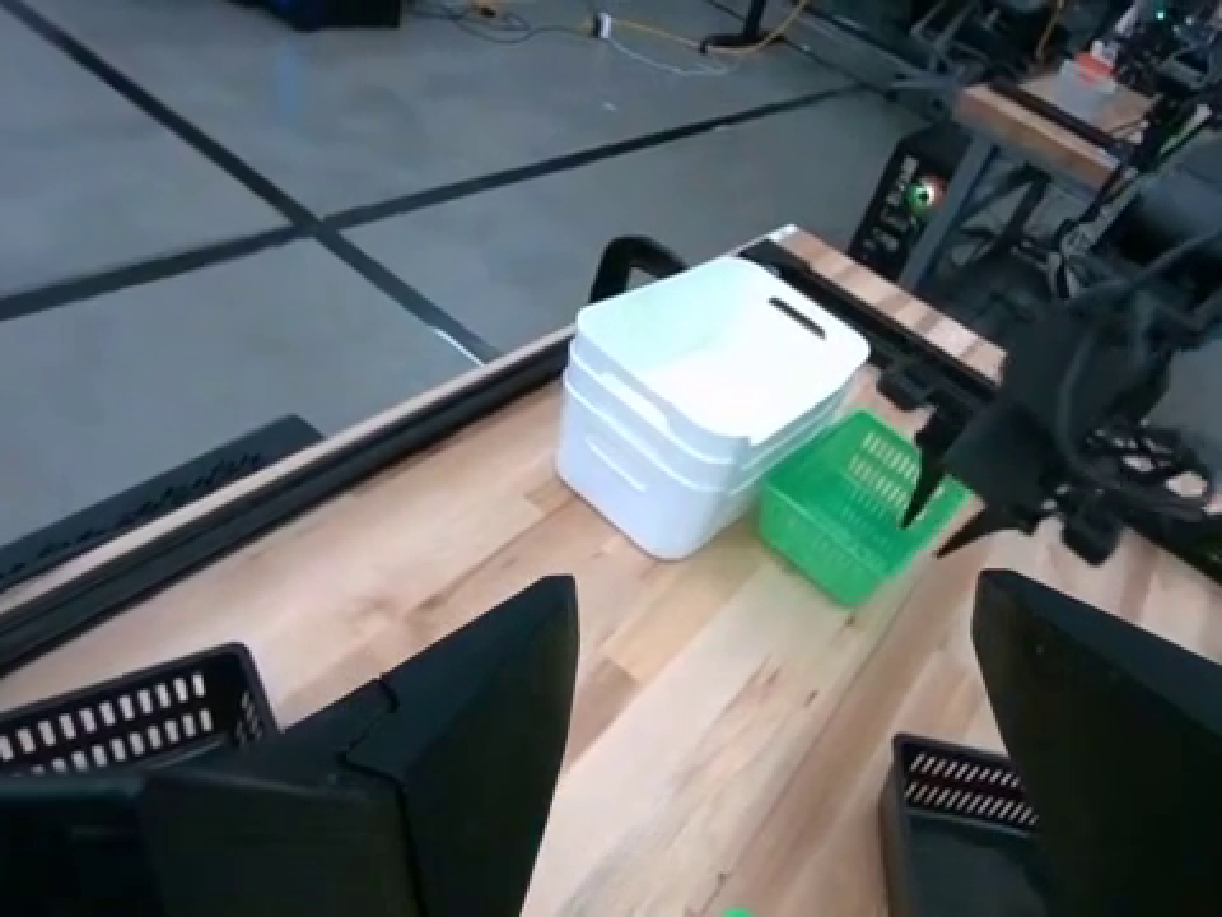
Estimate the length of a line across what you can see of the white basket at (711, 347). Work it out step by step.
Physical size ≈ 15.1 cm
Edges: (622, 295), (810, 416)
Apparent size = √((810 - 622)² + (416 - 295)²) = 224 px
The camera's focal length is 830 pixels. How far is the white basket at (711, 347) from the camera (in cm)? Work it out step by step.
Depth = focal length × physical size / apparent size = 830 × 15.1 / 224 = 56.0 cm
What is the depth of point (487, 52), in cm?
330.4
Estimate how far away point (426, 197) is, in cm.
240.7
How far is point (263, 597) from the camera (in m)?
0.46
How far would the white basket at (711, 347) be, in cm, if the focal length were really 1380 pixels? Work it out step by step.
Depth = focal length × physical size / apparent size = 1380 × 15.1 / 224 = 93.0 cm
